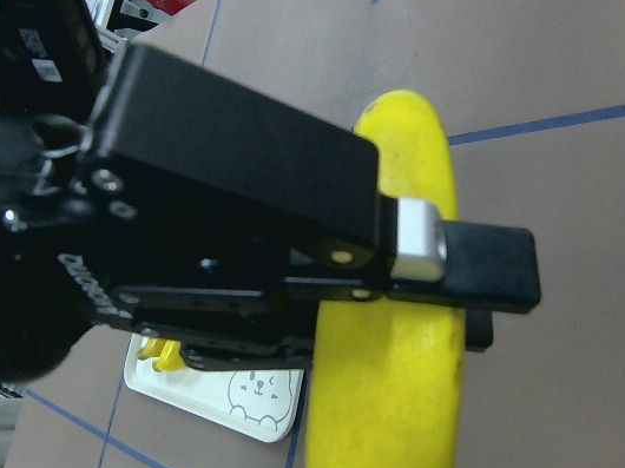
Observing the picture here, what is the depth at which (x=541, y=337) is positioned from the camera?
1.329 ft

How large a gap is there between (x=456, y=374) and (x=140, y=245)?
8.5 cm

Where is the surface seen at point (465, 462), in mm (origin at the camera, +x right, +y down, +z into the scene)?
(118, 177, 419)

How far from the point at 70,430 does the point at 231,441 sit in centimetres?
44.5

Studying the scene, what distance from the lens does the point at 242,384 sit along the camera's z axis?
2.077ft

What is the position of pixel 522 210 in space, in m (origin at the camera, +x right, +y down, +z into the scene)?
(0.173, -0.019, 0.446)

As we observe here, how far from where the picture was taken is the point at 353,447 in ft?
0.438

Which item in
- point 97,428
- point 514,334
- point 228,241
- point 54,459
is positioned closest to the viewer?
point 228,241

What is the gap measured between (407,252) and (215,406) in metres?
0.581

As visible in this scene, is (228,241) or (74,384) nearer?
(228,241)

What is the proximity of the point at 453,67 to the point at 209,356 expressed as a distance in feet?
1.437

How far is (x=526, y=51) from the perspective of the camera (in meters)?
0.487

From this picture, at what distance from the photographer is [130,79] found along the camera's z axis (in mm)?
103

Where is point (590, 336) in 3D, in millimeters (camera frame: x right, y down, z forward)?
(195, 72, 381)

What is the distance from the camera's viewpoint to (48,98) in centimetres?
19.3

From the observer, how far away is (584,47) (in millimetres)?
447

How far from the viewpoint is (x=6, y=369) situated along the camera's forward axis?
15.0cm

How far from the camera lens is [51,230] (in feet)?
0.437

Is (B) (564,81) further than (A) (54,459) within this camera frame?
No

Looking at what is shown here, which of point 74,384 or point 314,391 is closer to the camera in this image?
point 314,391

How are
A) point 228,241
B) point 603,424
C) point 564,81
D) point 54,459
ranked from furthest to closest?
1. point 54,459
2. point 564,81
3. point 603,424
4. point 228,241

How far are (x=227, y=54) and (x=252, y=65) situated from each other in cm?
9.7
